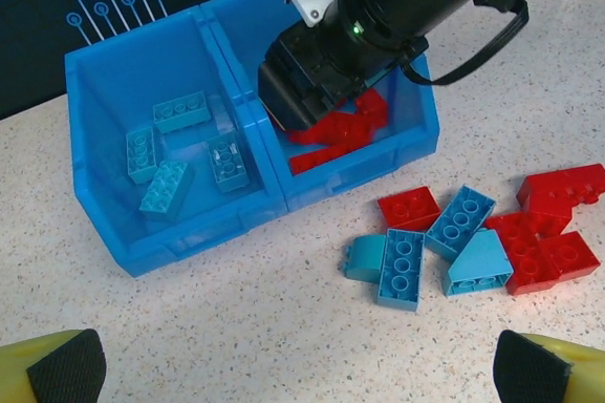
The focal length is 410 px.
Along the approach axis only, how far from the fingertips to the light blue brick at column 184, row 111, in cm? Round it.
41
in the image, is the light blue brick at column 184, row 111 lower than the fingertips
no
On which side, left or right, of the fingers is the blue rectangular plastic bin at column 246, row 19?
left
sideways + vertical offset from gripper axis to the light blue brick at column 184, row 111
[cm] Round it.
14 to the left and 5 down
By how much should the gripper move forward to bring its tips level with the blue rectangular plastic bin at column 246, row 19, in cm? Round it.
43
